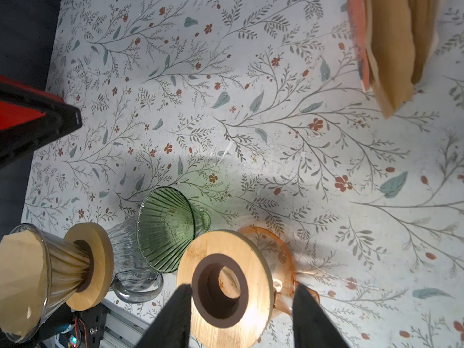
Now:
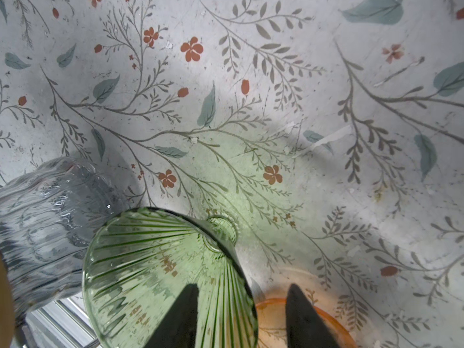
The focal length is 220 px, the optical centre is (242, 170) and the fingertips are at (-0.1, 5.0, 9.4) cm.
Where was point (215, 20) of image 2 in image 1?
[173, 134]
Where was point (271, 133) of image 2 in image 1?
[206, 161]
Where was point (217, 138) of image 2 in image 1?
[187, 177]
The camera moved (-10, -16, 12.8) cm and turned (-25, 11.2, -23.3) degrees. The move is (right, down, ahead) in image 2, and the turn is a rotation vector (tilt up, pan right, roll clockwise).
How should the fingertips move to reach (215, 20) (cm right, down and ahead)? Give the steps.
Same point in image 1: (173, 134)
Lens distortion: small
With the camera's turn undone = (173, 134) rotated by (25, -11.2, 23.3) degrees = (150, -33)
Parallax in x = 150 - 215 = -65 px
Pixels from centre = 150 - 242 = -92 px
Depth = (focal length * move right - pixels from centre * move ahead) / parallax = (220 * (-10) - (-92) * 12.8) / (-65) = (-2200 - (-1177.6)) / (-65) = -1022.4 / (-65) = 15.7 cm
Right of the camera ~ -1.9 cm
Down from the camera ~ -10.1 cm
Offset = (right, down, depth) - fingertips = (-1.9, -10.1, 15.7) - (-0.1, 5.0, 9.4) = (-1.8, -15.1, 6.3) cm
Would the fingertips close on that exact spot? no
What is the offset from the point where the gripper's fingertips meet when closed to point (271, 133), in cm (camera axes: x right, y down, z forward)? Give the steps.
Same point in image 1: (206, 161)
Lens distortion: small
With the camera's turn undone = (206, 161) rotated by (25, -11.2, 23.3) degrees = (182, 28)
Parallax in y = 28 - 133 = -105 px
Pixels from centre = 28 - 170 = -142 px
Depth = (focal length * move down - pixels from centre * move ahead) / parallax = (220 * (-16) - (-142) * 12.8) / (-105) = (-3520 - (-1817.6)) / (-105) = -1702.4 / (-105) = 16.2 cm
Right of the camera = (x - centre x) * depth / focal length = (271 - 242) * 16.2 / 220 = 2.1 cm
Down from the camera = (y - centre y) * depth / focal length = (133 - 170) * 16.2 / 220 = -2.7 cm
Offset = (right, down, depth) - fingertips = (2.1, -2.7, 16.2) - (-0.1, 5.0, 9.4) = (2.2, -7.7, 6.8) cm
Would the fingertips close on that exact spot? no
